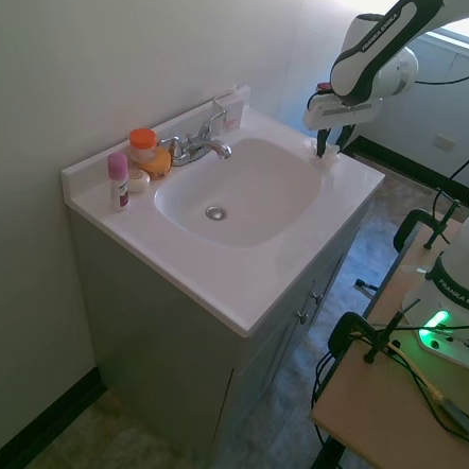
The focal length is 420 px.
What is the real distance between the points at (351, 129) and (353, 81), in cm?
28.2
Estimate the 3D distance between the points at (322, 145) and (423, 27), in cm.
40.4
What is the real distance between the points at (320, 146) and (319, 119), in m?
0.10
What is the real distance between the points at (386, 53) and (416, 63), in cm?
13.9
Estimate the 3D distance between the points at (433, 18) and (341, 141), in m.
0.44
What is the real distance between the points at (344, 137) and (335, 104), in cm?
12.8
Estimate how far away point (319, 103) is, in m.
0.93
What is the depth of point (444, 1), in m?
0.63
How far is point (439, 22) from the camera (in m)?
0.66
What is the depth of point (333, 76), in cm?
80.5
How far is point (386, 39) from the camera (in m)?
0.70
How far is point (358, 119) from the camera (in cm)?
101.2
